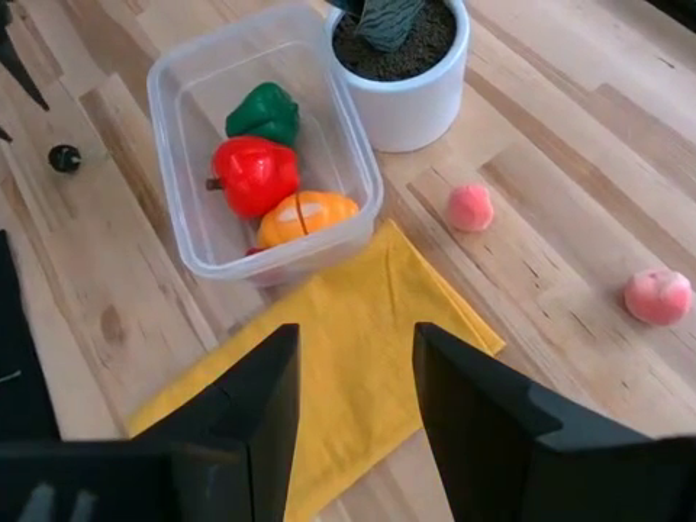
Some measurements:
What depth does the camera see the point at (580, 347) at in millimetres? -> 299
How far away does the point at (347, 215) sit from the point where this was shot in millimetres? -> 320
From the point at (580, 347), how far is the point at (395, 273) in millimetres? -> 122
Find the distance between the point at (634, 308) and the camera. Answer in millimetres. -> 289
